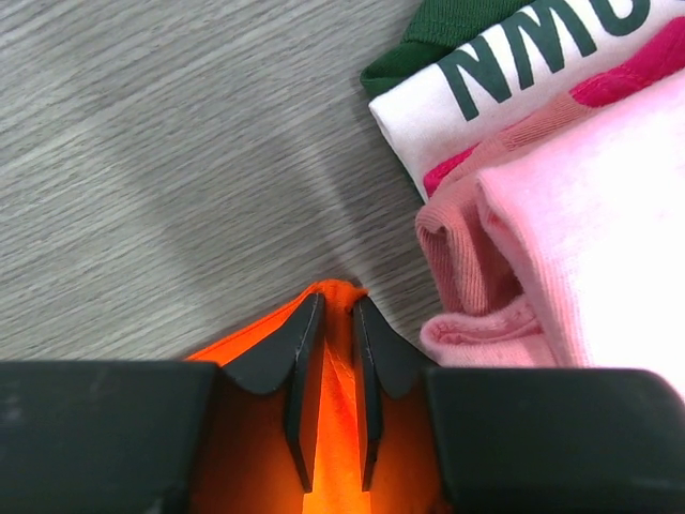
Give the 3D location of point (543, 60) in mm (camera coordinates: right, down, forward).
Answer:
(55, -54, 114)

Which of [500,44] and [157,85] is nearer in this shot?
[500,44]

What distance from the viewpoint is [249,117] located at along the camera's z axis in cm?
13.8

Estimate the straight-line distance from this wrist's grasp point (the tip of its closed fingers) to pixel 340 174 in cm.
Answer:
4.7

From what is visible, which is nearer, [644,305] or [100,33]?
[644,305]

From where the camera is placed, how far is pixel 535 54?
11.4 cm

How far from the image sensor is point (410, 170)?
127 millimetres

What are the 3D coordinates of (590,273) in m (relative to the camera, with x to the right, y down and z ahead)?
(0.037, 0.003, 0.062)

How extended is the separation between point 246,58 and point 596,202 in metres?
0.114

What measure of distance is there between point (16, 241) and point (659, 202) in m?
0.182

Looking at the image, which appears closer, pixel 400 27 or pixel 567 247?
pixel 567 247

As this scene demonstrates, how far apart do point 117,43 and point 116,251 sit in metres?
0.068

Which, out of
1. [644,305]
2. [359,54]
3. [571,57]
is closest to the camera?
[644,305]

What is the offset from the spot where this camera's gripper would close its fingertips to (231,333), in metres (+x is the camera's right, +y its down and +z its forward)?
(-0.039, 0.010, 0.005)

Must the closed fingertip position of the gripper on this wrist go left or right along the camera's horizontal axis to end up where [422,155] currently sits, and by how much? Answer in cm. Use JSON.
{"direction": "right", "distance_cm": 2.6}

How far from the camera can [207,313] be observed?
15.2cm

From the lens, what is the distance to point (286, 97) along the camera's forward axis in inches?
5.39

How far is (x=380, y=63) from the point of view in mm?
126

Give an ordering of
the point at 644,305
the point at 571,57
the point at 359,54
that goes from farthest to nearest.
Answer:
the point at 359,54 → the point at 571,57 → the point at 644,305

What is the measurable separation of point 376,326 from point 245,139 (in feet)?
0.250

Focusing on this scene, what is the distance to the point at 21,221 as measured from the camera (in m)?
0.144

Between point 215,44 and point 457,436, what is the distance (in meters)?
0.139

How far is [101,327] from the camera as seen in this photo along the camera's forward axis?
15.3 centimetres

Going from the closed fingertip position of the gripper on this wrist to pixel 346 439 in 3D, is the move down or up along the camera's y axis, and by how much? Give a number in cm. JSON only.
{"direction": "down", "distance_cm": 4.9}

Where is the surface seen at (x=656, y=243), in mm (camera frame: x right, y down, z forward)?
(46, -2, 61)

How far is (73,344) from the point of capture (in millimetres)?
154

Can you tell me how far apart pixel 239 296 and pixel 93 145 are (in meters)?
0.070
